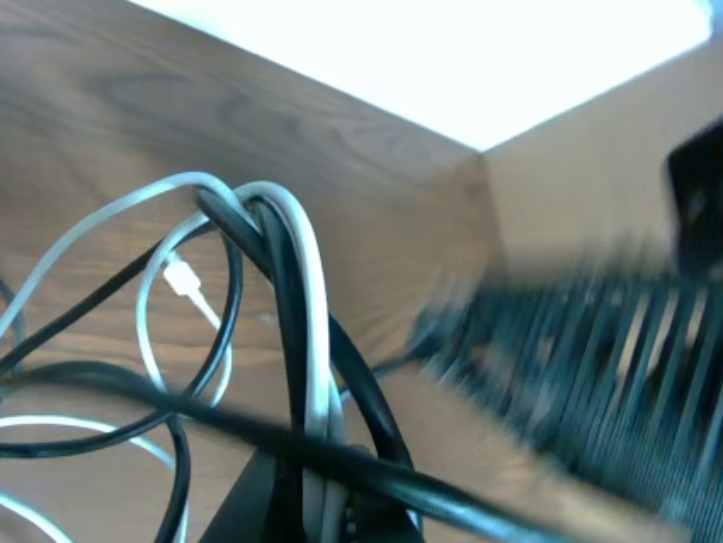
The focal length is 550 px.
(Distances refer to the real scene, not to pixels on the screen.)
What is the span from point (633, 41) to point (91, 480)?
2.664ft

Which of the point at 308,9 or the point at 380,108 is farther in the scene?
the point at 380,108

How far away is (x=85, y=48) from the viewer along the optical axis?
0.454 meters

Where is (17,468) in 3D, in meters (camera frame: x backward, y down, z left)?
(-0.332, 0.127, 0.221)

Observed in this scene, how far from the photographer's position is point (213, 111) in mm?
546

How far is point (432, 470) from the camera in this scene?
0.651m

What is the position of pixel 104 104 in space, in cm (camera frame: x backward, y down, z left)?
(-45.3, -14.2, 21.9)

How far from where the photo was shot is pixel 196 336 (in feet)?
1.510

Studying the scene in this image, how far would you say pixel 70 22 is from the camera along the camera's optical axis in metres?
0.449

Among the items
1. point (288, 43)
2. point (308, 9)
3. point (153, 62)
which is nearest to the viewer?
point (153, 62)

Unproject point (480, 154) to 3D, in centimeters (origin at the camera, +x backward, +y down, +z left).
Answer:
(-99.0, -20.5, -20.5)

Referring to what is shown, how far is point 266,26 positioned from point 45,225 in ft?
1.061

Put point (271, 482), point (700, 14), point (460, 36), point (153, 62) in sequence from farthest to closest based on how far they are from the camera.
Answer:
point (700, 14)
point (460, 36)
point (153, 62)
point (271, 482)

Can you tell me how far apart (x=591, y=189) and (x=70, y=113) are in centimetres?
72.7

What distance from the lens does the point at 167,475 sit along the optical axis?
40.7 cm

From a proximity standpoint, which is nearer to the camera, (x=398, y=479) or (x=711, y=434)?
(x=398, y=479)

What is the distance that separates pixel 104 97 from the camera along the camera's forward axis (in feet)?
1.492

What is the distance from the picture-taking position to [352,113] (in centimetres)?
72.9

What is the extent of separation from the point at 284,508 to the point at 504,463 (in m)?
0.758

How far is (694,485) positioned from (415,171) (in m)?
0.733

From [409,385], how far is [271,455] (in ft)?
1.939

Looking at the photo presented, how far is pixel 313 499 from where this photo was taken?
80mm

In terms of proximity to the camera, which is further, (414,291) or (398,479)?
(414,291)
